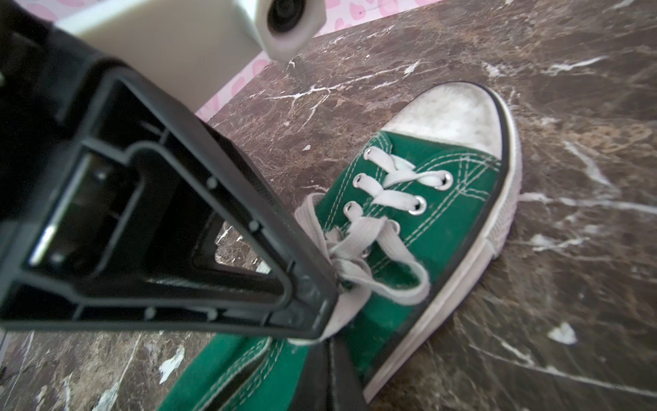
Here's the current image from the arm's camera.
- the surface at (537, 355) camera depth (inches): 3.6
- the surface at (213, 298) camera range (inches): 2.5
- depth diff the surface at (491, 30) - the surface at (319, 391) (inches): 6.6
